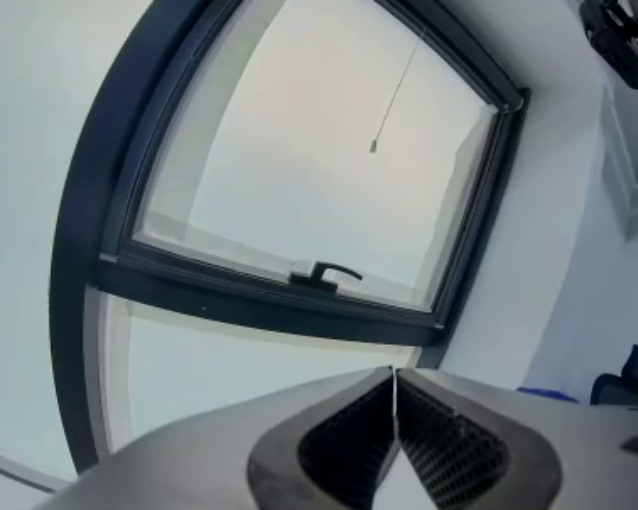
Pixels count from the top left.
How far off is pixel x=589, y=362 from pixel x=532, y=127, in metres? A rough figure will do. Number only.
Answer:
0.94
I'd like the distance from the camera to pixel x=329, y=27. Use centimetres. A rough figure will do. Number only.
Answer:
48
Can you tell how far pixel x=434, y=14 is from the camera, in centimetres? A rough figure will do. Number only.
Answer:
43
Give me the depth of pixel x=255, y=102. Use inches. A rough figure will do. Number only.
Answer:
20
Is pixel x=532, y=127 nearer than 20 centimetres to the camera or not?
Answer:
No
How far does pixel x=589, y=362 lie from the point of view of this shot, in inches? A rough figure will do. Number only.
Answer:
24
